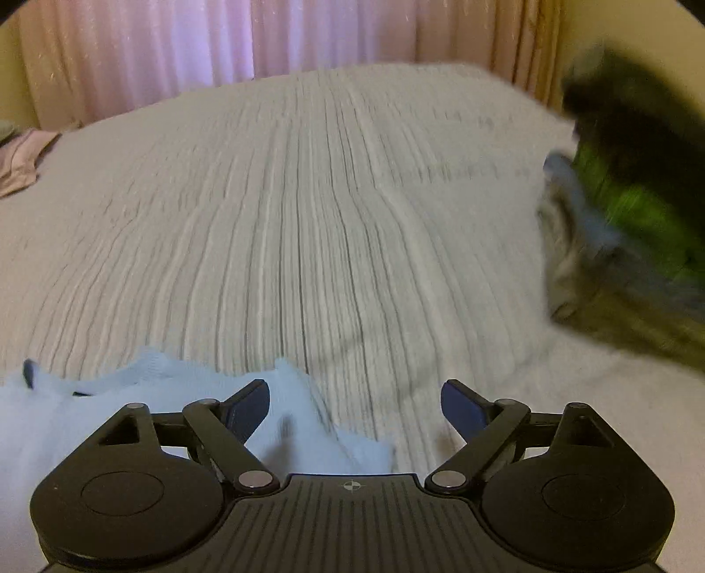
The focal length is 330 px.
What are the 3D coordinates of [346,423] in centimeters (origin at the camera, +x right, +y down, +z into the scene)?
(-0.5, 5.9, 16.5)

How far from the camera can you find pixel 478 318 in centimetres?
20.9

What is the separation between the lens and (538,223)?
0.909 feet

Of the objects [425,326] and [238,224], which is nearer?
[425,326]

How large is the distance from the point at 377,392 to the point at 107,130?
2.983ft

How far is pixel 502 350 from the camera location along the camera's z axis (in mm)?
192

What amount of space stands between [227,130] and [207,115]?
138 millimetres

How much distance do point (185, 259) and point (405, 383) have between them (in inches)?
7.98

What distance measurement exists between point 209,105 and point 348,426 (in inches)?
27.53

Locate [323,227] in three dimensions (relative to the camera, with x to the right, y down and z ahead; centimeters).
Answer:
(-2.8, -6.9, 26.9)

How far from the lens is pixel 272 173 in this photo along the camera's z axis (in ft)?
1.094

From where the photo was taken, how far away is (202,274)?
0.777ft

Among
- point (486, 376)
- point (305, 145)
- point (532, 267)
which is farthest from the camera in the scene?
point (305, 145)

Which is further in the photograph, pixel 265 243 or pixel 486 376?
pixel 265 243

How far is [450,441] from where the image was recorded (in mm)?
160

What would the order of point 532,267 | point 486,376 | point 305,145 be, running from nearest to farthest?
point 486,376, point 532,267, point 305,145

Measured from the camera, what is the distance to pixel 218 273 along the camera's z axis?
236 mm

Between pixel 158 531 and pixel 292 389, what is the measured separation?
139 millimetres

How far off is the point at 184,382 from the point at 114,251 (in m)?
0.193

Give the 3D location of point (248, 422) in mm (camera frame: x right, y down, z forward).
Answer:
(-38, 40, 107)

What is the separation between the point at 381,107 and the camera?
1.550 feet

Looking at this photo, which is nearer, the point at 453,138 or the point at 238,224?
the point at 238,224

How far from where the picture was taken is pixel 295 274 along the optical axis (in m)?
0.234
